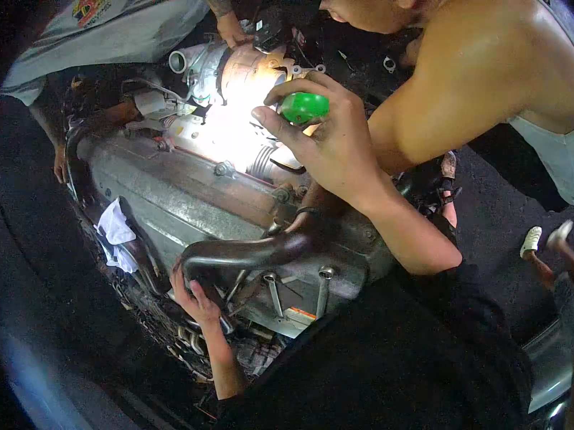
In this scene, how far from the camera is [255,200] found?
41.5 cm

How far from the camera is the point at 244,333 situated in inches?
43.60

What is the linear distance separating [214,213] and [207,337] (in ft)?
0.82

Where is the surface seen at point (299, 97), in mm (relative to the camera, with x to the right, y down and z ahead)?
(7, -85, 142)

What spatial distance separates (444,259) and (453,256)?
0.075 ft

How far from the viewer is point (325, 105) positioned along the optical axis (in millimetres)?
144

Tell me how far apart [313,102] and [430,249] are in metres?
0.23

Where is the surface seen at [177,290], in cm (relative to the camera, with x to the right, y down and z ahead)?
(-22.5, 14.8, 38.7)

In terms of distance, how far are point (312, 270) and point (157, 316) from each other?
1191 mm

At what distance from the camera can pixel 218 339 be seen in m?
0.39

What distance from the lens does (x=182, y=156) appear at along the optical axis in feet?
1.48

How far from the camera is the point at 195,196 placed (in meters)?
0.39

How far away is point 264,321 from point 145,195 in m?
0.40

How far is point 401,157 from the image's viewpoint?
0.744 feet

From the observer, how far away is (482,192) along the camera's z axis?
839 mm

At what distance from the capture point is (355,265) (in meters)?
0.37

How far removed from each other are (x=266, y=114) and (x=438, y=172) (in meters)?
1.07

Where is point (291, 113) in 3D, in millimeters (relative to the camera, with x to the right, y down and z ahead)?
(2, -87, 174)
